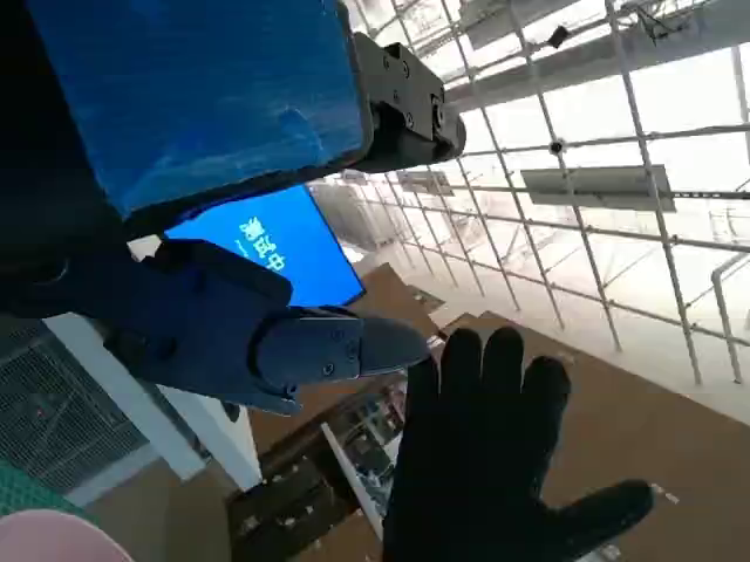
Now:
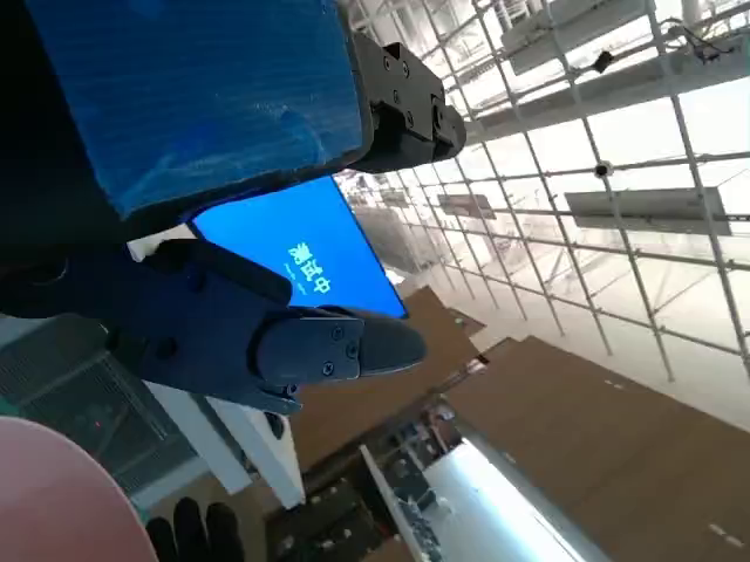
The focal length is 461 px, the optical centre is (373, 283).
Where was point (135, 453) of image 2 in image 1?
[80, 443]
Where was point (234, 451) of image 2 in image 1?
[187, 437]
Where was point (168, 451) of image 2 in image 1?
[116, 438]
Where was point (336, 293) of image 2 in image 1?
[293, 271]
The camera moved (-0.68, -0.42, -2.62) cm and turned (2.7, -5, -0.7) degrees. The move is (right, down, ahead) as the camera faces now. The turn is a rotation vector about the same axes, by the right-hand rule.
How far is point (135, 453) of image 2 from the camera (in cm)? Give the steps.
In image 1: (80, 443)
Lens distortion: small
Without the rotation = (80, 443) rotated by (-2.7, 5, 0.7) degrees = (127, 456)
Shift in x = 127 - 135 = -8 px, too small to triangulate
Depth ~ 109.6 cm
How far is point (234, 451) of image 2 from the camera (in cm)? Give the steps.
In image 1: (187, 437)
Lens distortion: small
Without the rotation = (187, 437) rotated by (-2.7, 5, 0.7) degrees = (228, 454)
Shift in x = 228 - 234 = -6 px, too small to triangulate
Depth ~ 91.2 cm
